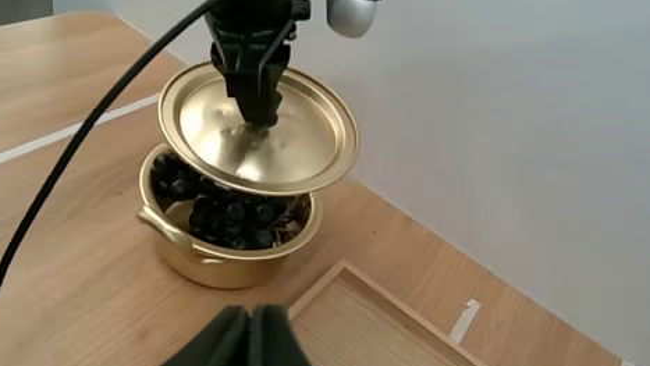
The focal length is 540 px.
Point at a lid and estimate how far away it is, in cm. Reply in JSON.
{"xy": [291, 157], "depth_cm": 43.1}
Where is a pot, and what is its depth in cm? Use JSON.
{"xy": [208, 265], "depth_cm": 44.8}
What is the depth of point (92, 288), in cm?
44.8
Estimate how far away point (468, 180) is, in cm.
58.3
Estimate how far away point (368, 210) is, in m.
0.63
